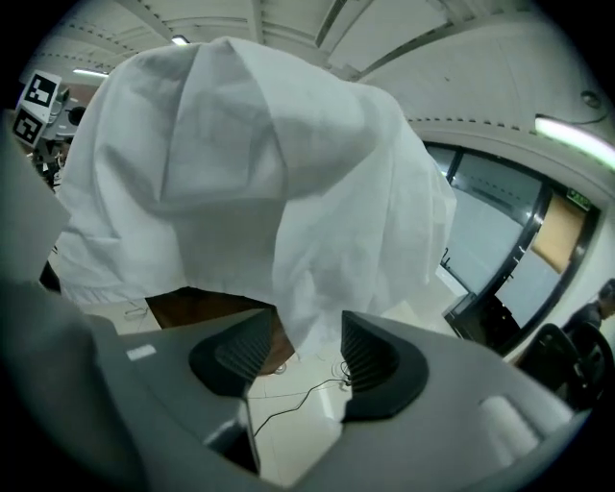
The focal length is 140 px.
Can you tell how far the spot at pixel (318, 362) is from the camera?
The camera is 31.0 inches from the spot at pixel (318, 362).
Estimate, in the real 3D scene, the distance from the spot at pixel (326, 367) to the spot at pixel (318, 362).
Roughly 2.5 inches in a straight line.
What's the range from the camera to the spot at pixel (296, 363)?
Roughly 29.2 inches from the viewpoint.
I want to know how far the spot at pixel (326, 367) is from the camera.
The camera is 30.5 inches from the spot at pixel (326, 367).
